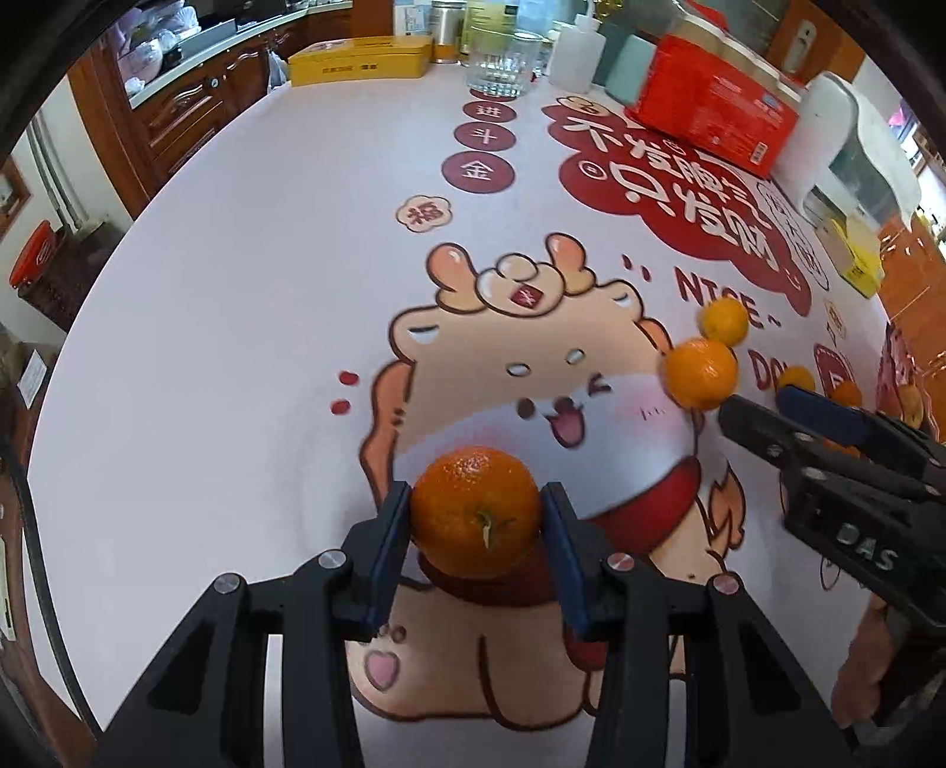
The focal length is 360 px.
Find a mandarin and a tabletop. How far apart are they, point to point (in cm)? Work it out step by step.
Mandarin: pixel (477, 511), depth ≈ 9.8 cm
Tabletop: pixel (237, 331), depth ≈ 16.1 cm
Gap in the image plane ≈ 14.2 cm
Depth gap = 16.1 - 9.8 = 6.3 cm
Distance = sqrt(gap in the image plane^2 + depth gap^2) = sqrt(14.2^2 + 6.3^2) = 15.5 cm
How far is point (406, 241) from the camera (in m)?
0.194
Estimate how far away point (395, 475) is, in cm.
14.5
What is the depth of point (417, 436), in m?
0.152
